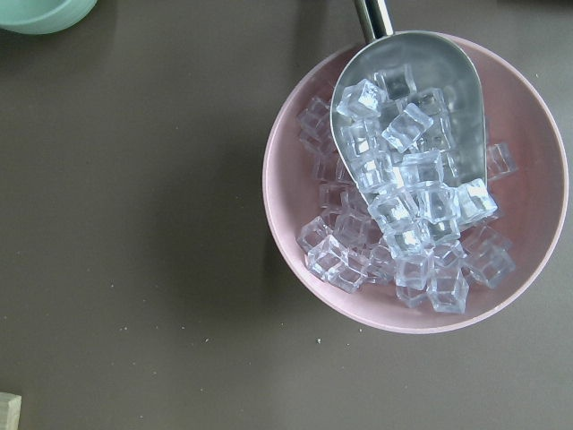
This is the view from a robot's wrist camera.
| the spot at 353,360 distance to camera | 14.1 inches |
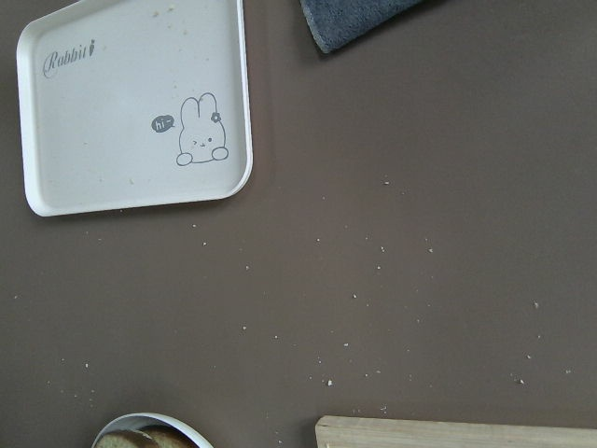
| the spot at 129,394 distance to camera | 18.0 inches |
